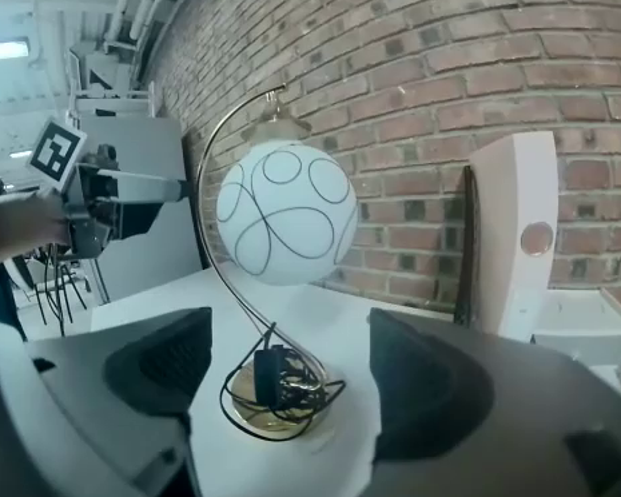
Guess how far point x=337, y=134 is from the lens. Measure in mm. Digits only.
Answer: 433
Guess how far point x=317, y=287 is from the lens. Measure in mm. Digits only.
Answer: 615
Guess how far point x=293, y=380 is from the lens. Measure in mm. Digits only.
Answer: 266
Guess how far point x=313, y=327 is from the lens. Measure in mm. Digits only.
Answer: 444
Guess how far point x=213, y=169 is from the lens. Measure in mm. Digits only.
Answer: 795
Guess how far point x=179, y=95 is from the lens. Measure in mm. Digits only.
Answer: 825
